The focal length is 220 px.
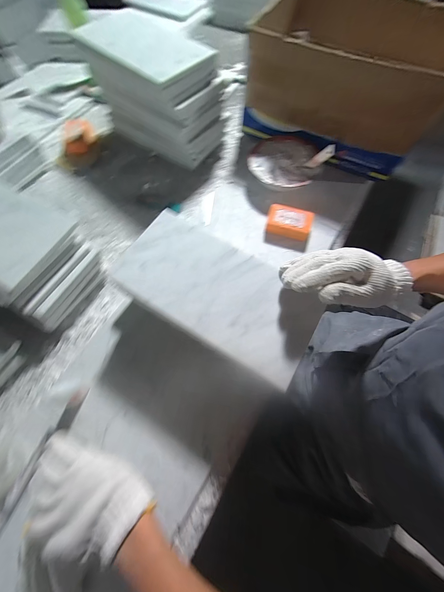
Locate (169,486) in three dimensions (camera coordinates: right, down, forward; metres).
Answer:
(-0.080, 0.287, 0.332)

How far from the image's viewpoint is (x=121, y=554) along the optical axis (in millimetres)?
231

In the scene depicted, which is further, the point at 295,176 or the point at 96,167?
the point at 96,167

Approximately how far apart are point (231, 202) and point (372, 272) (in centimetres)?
37.0

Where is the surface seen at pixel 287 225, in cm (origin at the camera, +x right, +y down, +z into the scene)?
(14.1, -15.1, 47.3)

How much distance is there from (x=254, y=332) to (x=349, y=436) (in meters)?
0.217

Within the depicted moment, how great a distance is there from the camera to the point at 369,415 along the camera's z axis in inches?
9.93

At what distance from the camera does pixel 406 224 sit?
1368 millimetres

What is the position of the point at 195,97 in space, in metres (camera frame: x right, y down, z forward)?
(-0.054, -0.412, 0.457)

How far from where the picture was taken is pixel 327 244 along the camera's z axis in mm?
503

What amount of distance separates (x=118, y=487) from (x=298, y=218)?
1.756 ft

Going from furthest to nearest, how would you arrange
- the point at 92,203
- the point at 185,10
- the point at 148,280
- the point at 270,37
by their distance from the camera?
the point at 185,10 > the point at 92,203 > the point at 270,37 > the point at 148,280

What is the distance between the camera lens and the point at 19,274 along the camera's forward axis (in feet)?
1.179

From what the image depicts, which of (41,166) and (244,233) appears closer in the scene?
(244,233)

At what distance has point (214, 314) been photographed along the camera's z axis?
311mm

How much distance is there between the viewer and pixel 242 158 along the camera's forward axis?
60.1 centimetres

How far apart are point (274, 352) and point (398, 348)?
13.5cm

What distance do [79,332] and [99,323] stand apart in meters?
0.041

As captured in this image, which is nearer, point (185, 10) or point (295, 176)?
point (295, 176)

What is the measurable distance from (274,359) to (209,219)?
1.185 ft

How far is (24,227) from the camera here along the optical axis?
1.241 feet

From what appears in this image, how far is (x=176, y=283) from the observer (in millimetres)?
329

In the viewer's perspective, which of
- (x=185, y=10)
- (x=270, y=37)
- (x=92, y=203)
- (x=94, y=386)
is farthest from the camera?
(x=185, y=10)
